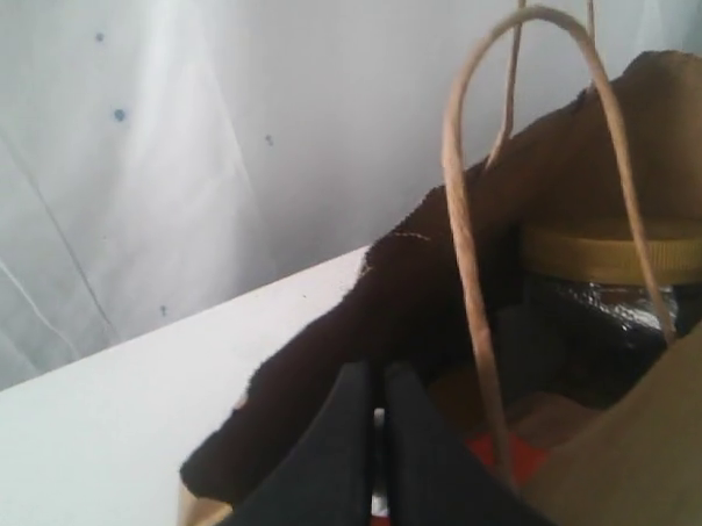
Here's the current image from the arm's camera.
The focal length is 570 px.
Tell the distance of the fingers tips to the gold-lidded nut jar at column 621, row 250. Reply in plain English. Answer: Around 6.5 inches to the gold-lidded nut jar at column 621, row 250.
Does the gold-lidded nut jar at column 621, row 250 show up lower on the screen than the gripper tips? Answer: No.
